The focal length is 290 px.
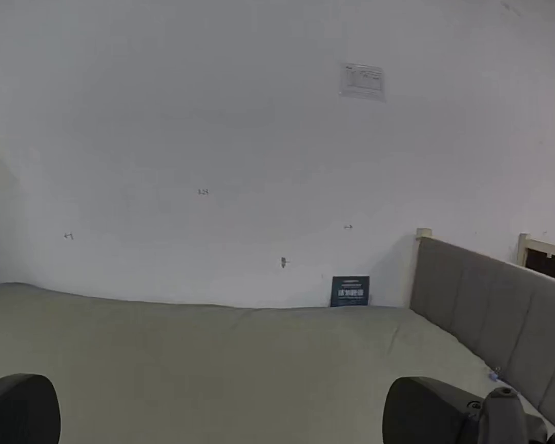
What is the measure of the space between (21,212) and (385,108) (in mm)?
1789

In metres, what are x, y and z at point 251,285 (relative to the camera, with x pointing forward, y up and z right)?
(1.207, -0.269, -0.105)

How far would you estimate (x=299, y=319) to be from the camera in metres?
1.07

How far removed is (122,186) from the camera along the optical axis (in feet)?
3.61

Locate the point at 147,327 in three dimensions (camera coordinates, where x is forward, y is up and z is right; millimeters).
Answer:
(874, -361, -433)

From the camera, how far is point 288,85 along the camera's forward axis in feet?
3.75

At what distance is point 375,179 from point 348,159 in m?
0.15

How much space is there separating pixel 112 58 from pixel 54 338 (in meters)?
1.17

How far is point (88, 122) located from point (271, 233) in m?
0.94

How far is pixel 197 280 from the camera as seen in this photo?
3.856ft

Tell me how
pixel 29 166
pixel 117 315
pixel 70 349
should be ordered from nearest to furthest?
pixel 70 349
pixel 117 315
pixel 29 166

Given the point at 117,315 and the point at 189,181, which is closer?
the point at 117,315

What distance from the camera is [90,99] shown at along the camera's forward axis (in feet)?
3.41

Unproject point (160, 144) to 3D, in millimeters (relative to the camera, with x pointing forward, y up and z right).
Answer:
(1105, 327, -473)

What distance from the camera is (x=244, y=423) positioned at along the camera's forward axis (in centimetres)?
50.1

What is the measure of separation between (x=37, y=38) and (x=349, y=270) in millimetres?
1940

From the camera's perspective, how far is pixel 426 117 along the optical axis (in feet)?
4.03

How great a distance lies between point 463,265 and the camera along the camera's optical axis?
0.88 metres

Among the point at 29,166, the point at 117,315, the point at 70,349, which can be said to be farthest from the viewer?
the point at 29,166

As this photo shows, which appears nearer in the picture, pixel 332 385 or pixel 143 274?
pixel 332 385

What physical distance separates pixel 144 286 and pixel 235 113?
83.4 centimetres

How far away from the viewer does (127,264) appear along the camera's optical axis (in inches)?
44.59

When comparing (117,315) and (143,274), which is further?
(143,274)
